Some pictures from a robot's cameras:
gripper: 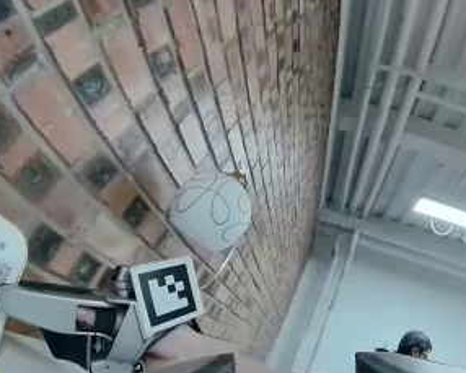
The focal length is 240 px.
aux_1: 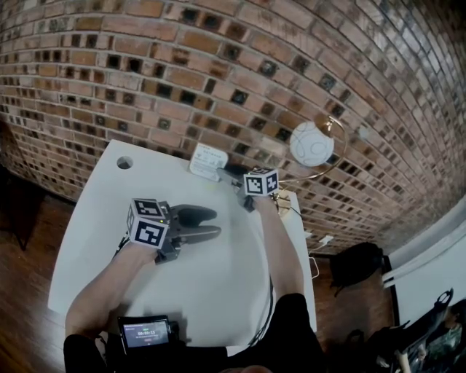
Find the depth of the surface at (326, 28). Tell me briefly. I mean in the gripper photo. 1.02 m or so.
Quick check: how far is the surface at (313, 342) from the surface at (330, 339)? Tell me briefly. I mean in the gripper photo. Somewhere around 0.27 m.
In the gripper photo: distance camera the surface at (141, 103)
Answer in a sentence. It's roughly 0.38 m from the lens.
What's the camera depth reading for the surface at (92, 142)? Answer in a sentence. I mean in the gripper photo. The camera is 0.33 m from the surface at (92, 142).
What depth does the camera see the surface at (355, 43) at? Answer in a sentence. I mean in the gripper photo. I'd estimate 1.71 m.
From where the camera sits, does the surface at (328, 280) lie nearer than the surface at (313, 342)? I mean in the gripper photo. No
